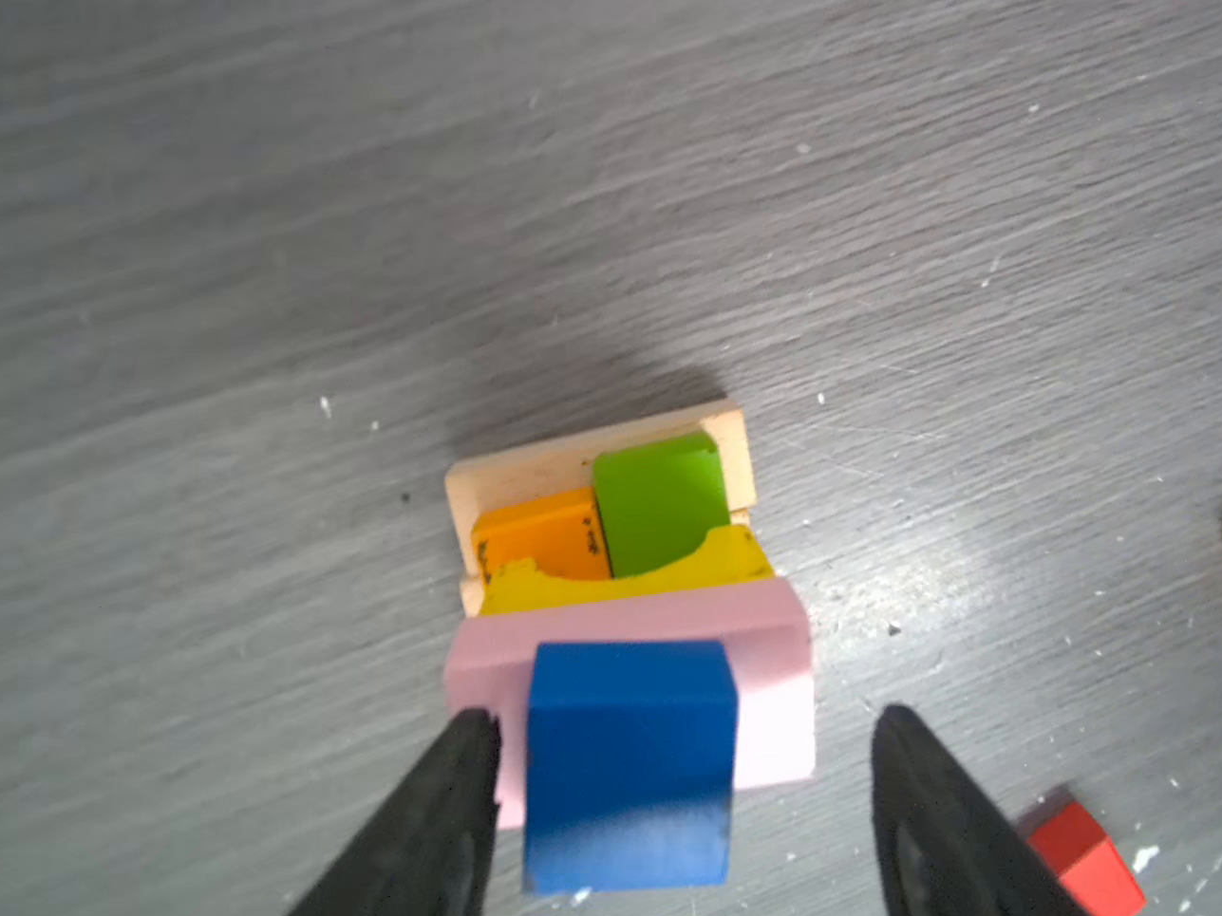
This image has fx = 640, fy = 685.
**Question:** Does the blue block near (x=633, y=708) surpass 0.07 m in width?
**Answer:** no

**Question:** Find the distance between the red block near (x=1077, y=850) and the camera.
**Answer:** around 0.199 m

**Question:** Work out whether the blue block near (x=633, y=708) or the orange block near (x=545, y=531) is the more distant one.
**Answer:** the orange block

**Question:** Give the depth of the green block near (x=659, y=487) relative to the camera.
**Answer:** around 0.145 m

